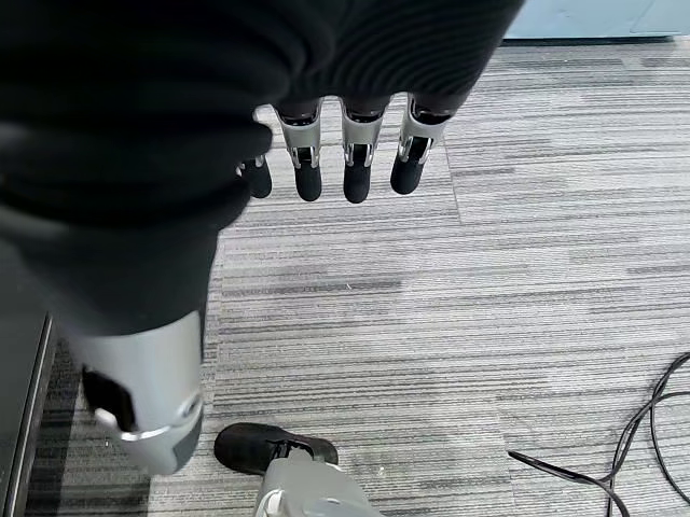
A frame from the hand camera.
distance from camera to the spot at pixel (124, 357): 0.073 metres
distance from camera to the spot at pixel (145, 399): 0.086 metres
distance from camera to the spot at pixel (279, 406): 0.550 metres
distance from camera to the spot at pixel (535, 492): 0.505 metres
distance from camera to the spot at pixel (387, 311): 0.597 metres
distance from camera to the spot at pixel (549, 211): 0.653 metres
